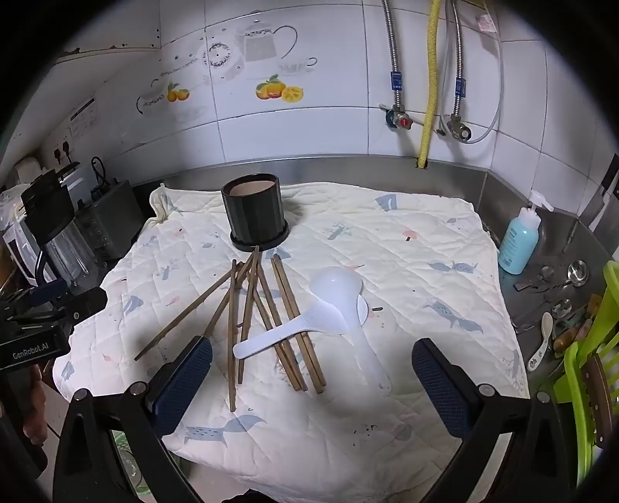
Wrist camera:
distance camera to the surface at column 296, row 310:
309 millimeters.
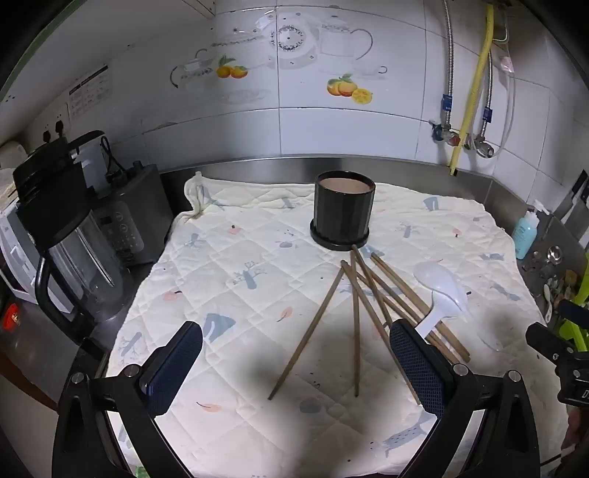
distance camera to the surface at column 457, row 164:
470 millimeters.
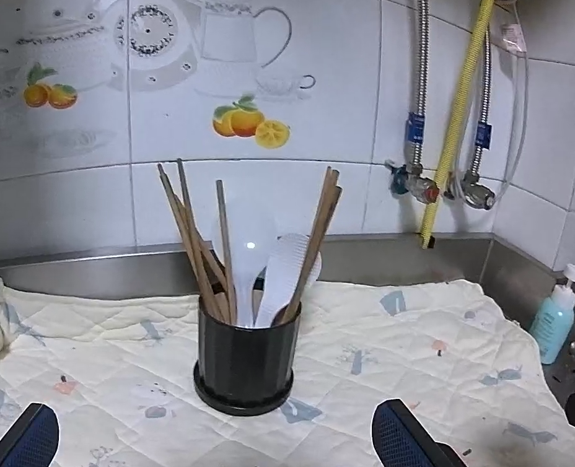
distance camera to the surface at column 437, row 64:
527 millimeters.
